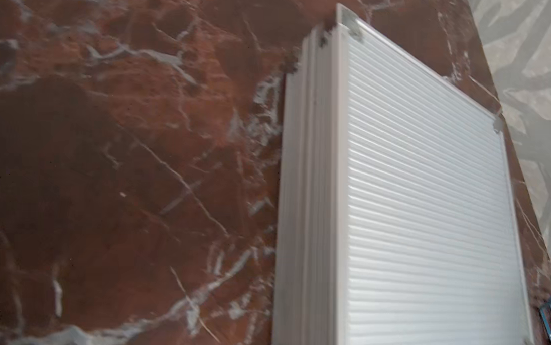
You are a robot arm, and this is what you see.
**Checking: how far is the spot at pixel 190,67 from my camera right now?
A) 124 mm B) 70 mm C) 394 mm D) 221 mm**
D

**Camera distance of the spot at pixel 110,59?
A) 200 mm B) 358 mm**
A

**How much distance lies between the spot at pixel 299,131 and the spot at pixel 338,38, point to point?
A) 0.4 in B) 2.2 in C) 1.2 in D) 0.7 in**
B

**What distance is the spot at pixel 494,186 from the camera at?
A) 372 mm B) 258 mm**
B

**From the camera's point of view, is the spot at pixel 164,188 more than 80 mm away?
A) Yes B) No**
A

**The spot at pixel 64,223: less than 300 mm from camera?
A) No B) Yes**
B

